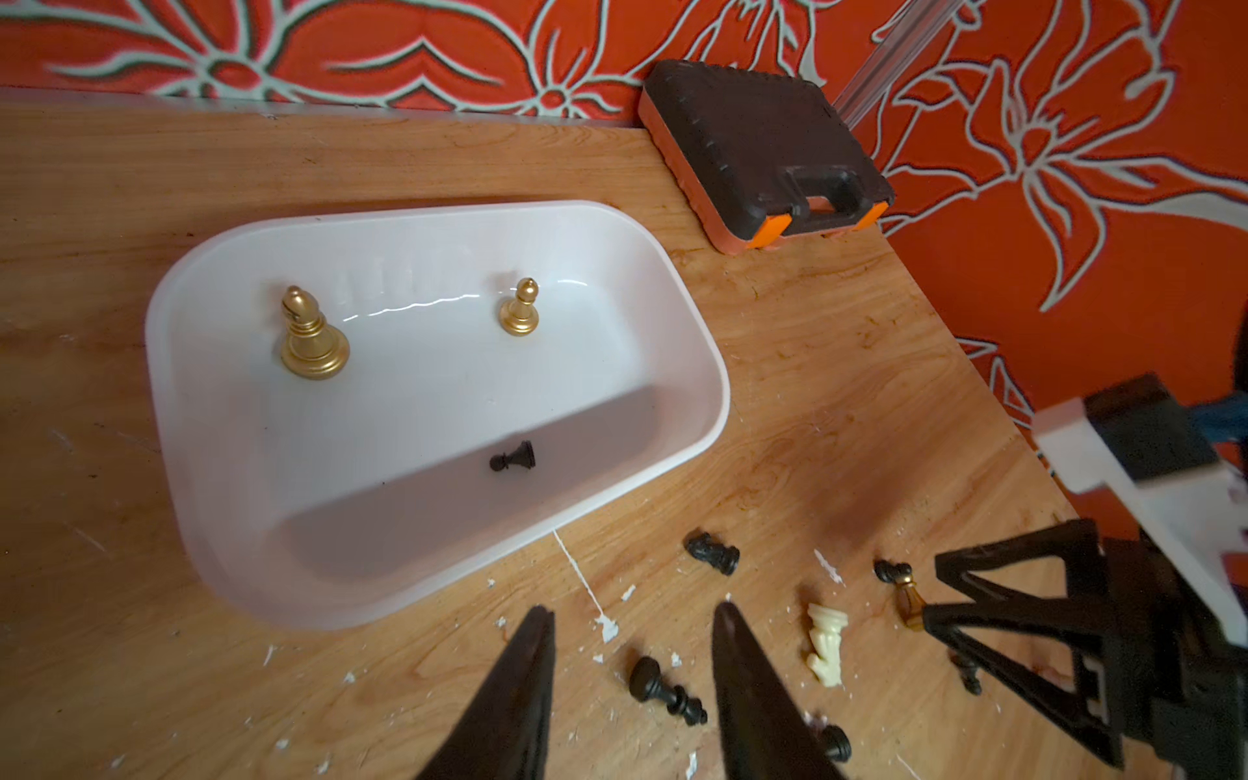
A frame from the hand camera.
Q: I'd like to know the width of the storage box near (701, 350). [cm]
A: 16.3 centimetres
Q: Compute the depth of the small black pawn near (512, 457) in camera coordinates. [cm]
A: 24.8 centimetres
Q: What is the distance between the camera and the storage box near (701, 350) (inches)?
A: 10.7 inches
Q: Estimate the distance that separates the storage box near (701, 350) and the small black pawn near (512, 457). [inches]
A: 5.0 inches
